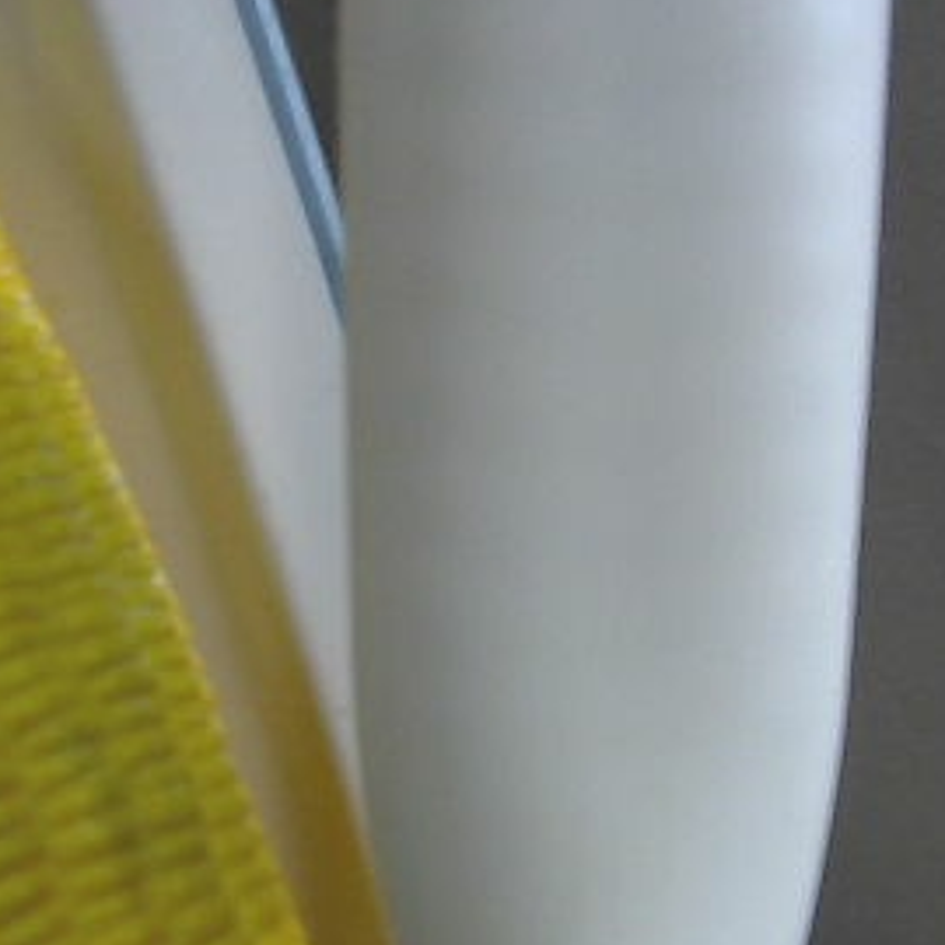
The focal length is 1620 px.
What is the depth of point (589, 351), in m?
0.10
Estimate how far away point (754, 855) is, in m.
0.11
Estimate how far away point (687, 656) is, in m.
0.11
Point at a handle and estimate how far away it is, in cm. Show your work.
Pixel: (614, 29)
Edges: (358, 588), (852, 588)
Apparent size = 852 - 358 = 494 px
True size: about 3.4 cm
Distance = focal length * true size / apparent size = 1620 * 3.4 / 494 = 11.1 cm
